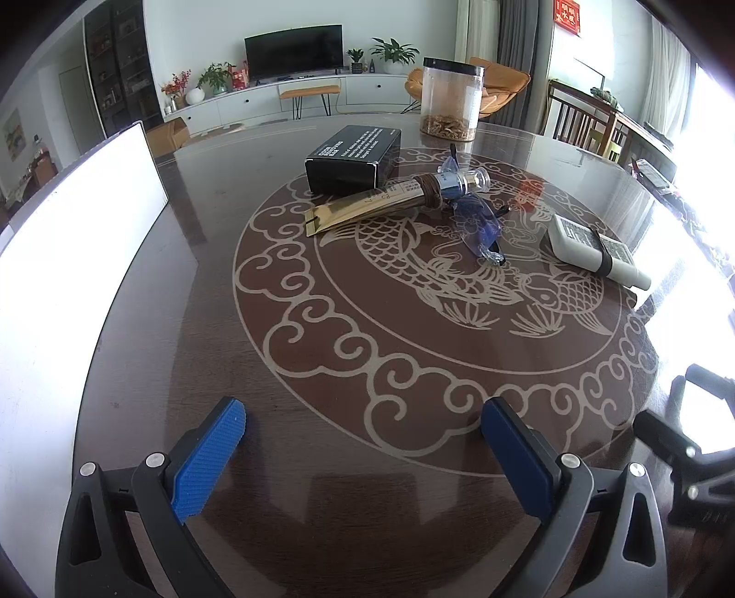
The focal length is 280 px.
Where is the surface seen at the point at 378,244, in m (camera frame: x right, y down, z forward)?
(0.012, -0.049, 0.181)

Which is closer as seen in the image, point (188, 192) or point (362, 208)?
point (362, 208)

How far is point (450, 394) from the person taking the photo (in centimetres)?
12.1

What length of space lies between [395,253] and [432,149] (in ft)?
0.70

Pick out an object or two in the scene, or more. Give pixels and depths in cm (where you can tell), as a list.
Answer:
- pale fish-and-cloud inlay (417,257): 17.4 cm
- clear cap (481,180)
- blue-tinted clear glasses (477,221)
- black lid (453,66)
- black band (606,262)

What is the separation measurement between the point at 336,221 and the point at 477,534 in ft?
0.65

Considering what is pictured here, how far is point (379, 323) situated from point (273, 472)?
0.288 ft

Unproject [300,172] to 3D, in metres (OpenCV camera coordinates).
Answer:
(-0.060, -0.147, 0.251)

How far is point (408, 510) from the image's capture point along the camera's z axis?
0.305ft

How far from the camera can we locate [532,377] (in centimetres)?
12.4

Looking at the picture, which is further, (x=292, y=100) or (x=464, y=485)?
(x=292, y=100)

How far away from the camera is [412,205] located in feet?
0.61

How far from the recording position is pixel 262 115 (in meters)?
2.02

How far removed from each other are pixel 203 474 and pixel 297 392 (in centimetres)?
5.9

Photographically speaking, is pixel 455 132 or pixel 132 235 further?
pixel 455 132

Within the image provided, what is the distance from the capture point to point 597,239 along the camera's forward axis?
171 millimetres

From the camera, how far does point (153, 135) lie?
1.61 m

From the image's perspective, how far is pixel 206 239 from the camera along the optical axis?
19.1cm
